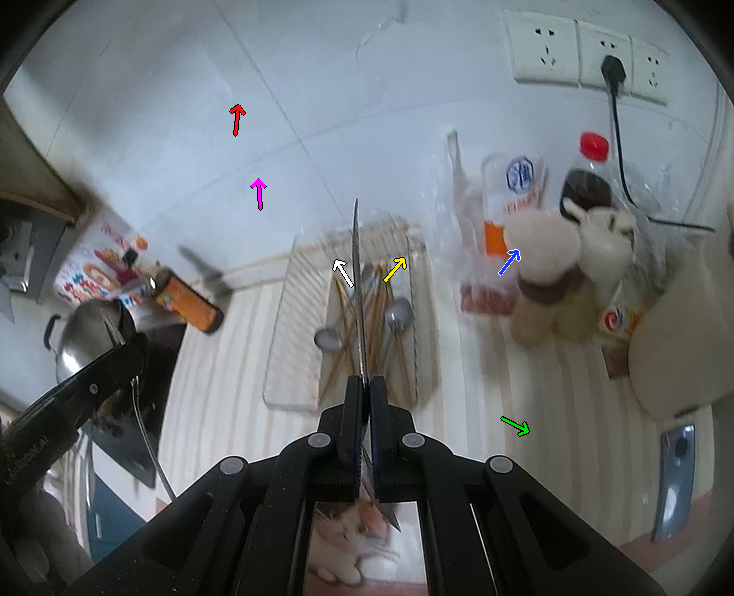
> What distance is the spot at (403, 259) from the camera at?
Approximately 44.6 cm.
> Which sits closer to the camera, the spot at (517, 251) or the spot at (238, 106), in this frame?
The spot at (517, 251) is closer.
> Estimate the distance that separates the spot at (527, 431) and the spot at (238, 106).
50.5 cm or so.
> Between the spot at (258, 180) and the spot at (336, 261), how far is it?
The distance is about 19.1 cm.
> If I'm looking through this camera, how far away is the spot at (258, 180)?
I'd estimate 34.5 cm.
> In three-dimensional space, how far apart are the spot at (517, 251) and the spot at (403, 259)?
About 24.9 cm, straight-line.
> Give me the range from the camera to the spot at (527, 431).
Estimated at 26.6 cm.
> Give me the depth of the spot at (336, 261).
Looks like 47.5 cm.
